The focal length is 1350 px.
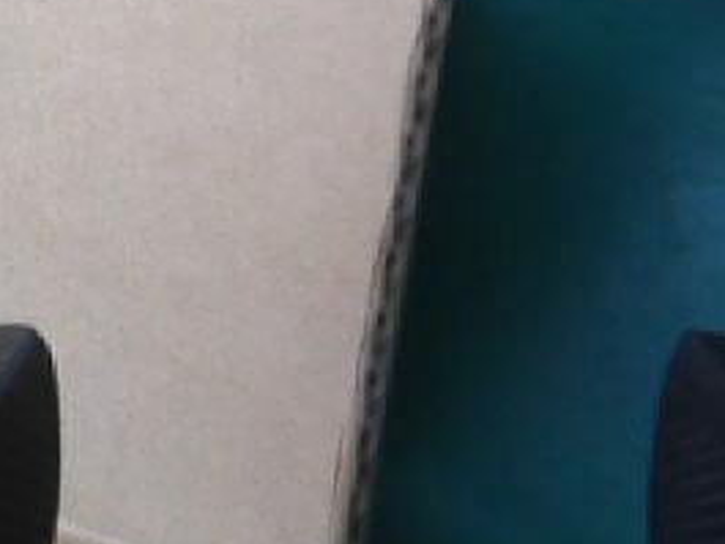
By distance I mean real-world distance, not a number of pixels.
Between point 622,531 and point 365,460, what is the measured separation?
0.123 ft

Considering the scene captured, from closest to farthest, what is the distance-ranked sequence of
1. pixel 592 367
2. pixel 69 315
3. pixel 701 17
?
pixel 701 17 → pixel 592 367 → pixel 69 315

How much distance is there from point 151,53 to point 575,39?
6.4cm

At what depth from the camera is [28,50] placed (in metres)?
0.21

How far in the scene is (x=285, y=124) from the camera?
0.634 feet

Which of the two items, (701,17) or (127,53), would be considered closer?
(701,17)

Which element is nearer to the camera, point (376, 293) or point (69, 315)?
point (376, 293)

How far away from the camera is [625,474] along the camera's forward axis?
19.4cm

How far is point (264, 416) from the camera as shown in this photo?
21.4 centimetres

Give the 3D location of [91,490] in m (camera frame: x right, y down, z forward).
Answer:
(-0.045, 0.036, 0.234)

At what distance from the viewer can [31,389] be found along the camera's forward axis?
11.4 cm

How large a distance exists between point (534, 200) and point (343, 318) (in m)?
0.04

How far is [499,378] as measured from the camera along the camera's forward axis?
196mm

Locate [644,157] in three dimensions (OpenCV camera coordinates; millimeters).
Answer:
(36, -15, 175)

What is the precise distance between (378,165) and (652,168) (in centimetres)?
3.8

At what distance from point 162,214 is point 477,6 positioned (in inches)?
2.43

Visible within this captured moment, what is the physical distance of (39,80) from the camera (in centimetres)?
20.8

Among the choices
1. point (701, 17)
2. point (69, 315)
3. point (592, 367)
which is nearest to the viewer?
point (701, 17)

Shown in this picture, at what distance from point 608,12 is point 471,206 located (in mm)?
34

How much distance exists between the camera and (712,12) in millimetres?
164

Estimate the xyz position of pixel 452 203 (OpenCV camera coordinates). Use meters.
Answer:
(0.013, -0.009, 0.188)

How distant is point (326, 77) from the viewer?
0.616 ft
